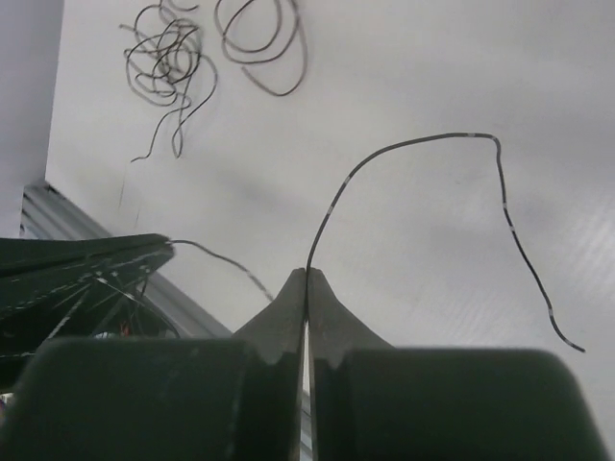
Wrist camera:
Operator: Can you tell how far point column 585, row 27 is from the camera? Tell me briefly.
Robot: The camera is 21.4 cm from point column 585, row 27.
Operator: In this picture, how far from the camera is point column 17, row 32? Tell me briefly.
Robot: Roughly 54.1 cm from the viewpoint.
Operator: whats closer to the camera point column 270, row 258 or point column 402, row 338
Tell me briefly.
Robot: Point column 402, row 338 is closest.
